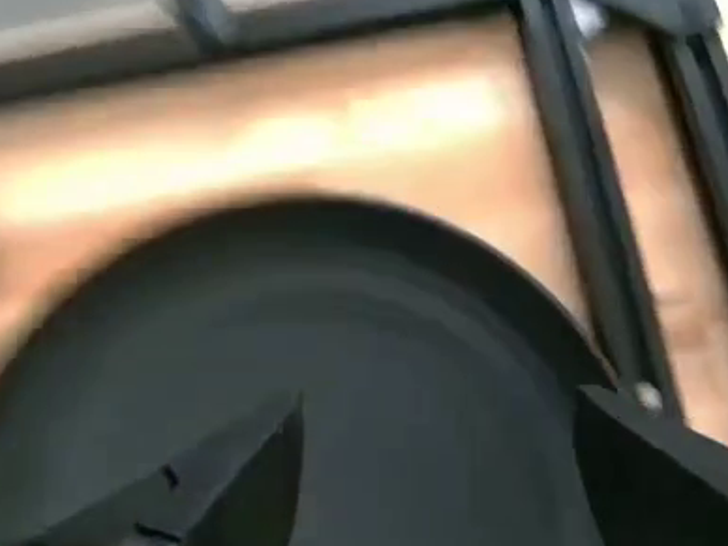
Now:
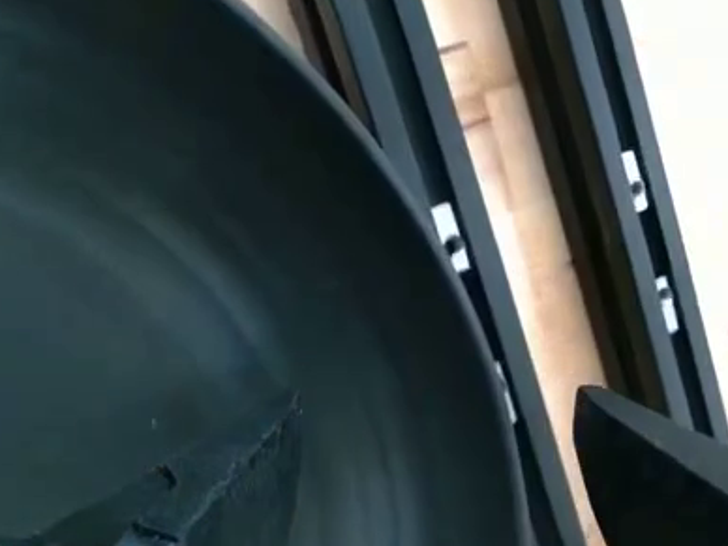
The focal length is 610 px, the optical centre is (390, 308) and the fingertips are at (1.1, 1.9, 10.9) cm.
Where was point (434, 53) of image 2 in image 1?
[650, 301]
